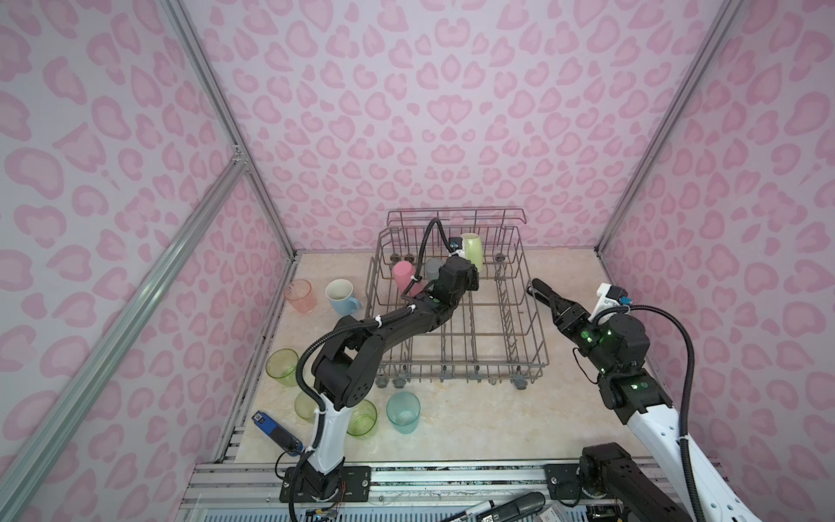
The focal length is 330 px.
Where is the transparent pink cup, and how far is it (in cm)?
(304, 296), 99.1 cm
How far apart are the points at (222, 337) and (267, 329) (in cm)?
17.8
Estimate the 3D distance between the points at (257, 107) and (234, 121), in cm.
8.0
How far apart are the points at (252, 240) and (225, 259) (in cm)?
13.7
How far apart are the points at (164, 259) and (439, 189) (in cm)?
75.2
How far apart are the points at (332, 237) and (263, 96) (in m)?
0.501
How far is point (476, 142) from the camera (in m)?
0.954
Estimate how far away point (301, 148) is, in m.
0.957
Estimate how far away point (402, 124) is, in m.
0.916
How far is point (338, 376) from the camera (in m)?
0.532
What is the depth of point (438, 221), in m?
0.728
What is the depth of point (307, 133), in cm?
92.8
